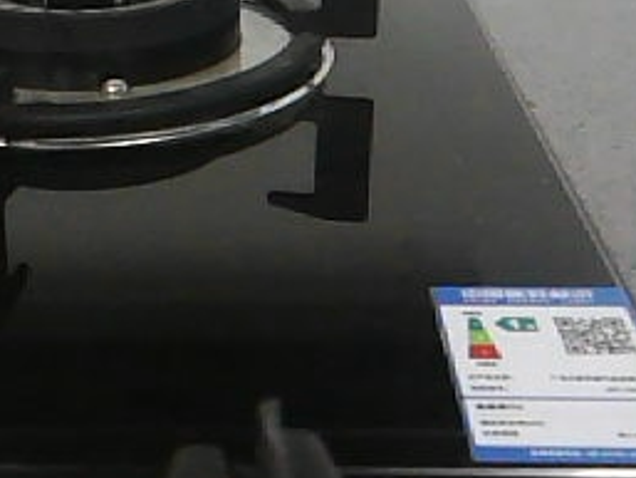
Q1. What distance separates the label sticker near (x=570, y=370) from the surface at (x=426, y=357), in cm? Leave out the unit.
A1. 3.0

Q2. Can you tell if the label sticker near (x=570, y=370) is closer to the camera than the surface at (x=60, y=117)? Reply YES or NO.
A2. YES

Q3. I need the actual distance from the surface at (x=60, y=117) to the surface at (x=466, y=310), not the on-screen one. [cm] Leave out the unit.
A3. 14.4

Q4. distance camera the surface at (x=258, y=115)
[cm] Leave out the unit.
A4. 38.7

Q5. In the actual world, the surface at (x=258, y=115) is how far from the surface at (x=530, y=390), in cm? Leave out the unit.
A5. 15.8

Q6. How far away does the surface at (x=21, y=115) sit from the point where this was shot, in cm? Leave out the unit.
A6. 36.2

